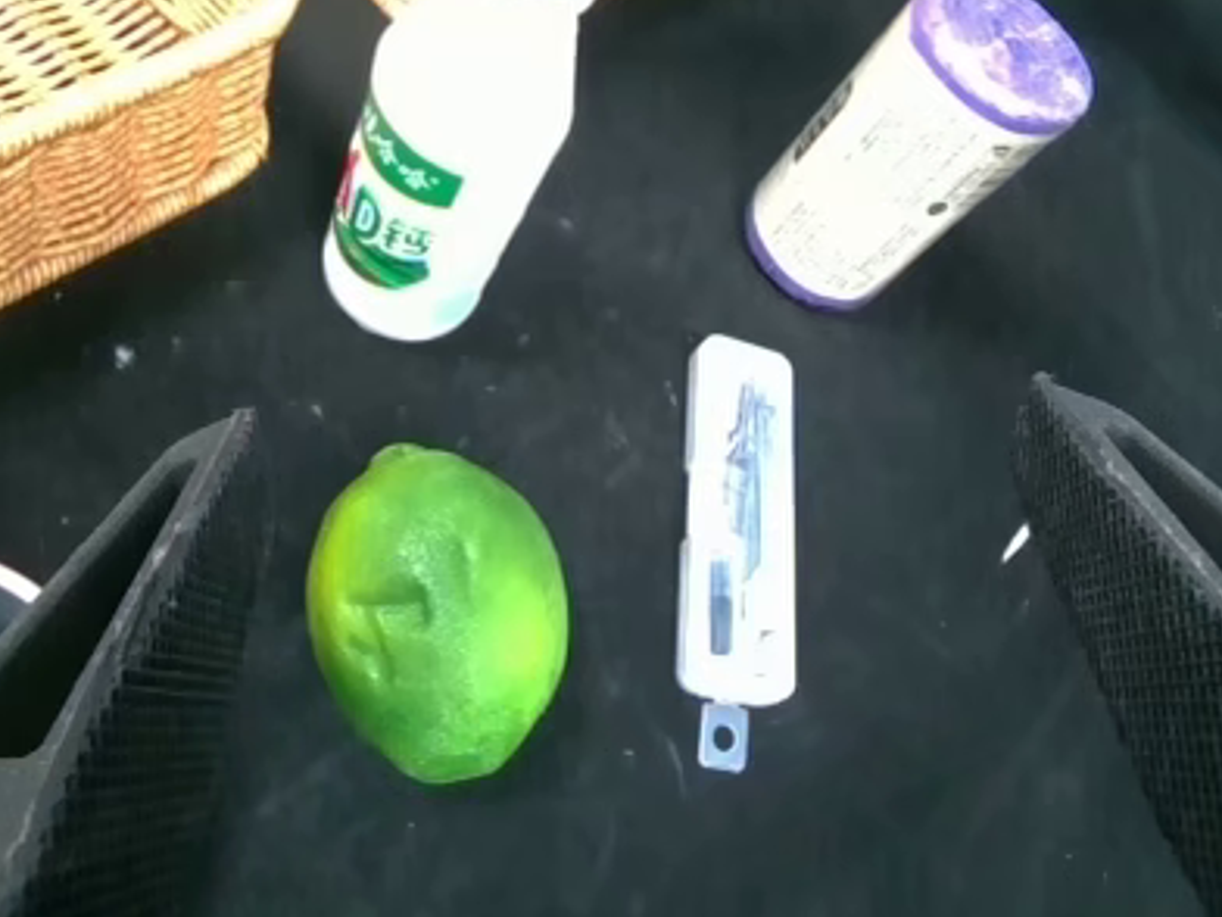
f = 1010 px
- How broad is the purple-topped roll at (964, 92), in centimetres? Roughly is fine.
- About 6 centimetres
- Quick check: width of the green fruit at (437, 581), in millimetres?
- About 71 millimetres
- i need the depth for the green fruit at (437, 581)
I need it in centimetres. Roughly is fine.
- About 23 centimetres
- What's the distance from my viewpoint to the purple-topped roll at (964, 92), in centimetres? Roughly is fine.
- About 30 centimetres
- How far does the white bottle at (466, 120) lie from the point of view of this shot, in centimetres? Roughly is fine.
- About 24 centimetres
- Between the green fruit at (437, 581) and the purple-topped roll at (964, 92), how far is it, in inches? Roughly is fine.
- About 9 inches
